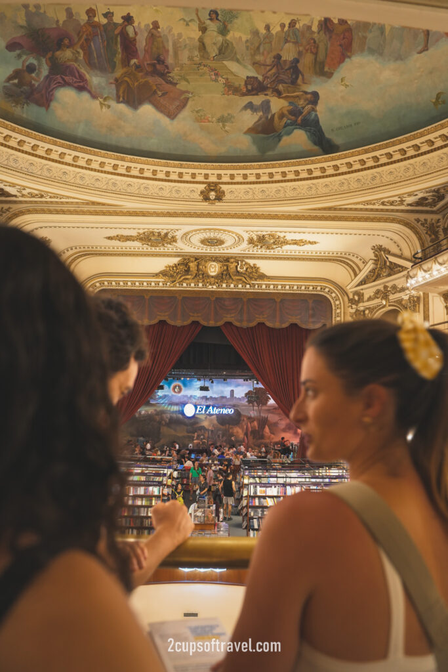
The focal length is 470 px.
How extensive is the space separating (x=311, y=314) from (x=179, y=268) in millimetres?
3659

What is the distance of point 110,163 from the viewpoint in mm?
8219

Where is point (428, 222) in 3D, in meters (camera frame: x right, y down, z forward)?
(3.79, -2.10, 8.74)

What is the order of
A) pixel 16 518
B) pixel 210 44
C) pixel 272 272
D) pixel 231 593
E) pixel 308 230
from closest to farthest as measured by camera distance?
pixel 16 518 → pixel 231 593 → pixel 210 44 → pixel 308 230 → pixel 272 272

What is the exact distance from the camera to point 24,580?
1.57 feet

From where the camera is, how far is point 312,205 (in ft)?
28.2

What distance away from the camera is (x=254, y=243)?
34.4ft

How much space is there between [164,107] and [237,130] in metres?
1.38

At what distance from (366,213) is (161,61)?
4.51 meters

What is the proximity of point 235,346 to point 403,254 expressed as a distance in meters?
5.41

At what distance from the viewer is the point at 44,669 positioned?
0.45 meters

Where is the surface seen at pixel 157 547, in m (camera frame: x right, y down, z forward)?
(-0.16, 0.50, 1.12)

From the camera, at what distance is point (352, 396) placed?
98 cm

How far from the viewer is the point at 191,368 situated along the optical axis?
15859 mm

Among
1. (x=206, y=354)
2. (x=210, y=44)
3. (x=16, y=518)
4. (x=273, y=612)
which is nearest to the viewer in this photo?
(x=16, y=518)

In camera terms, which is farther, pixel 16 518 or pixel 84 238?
pixel 84 238

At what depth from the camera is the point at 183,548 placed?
112cm

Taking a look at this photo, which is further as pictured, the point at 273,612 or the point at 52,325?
the point at 273,612

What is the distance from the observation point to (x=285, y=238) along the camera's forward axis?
10.2 meters

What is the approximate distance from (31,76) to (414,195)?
21.9 feet

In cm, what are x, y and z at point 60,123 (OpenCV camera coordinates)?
(-280, -362, 805)

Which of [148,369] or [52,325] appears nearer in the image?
[52,325]

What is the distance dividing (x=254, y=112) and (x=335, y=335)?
8605 mm
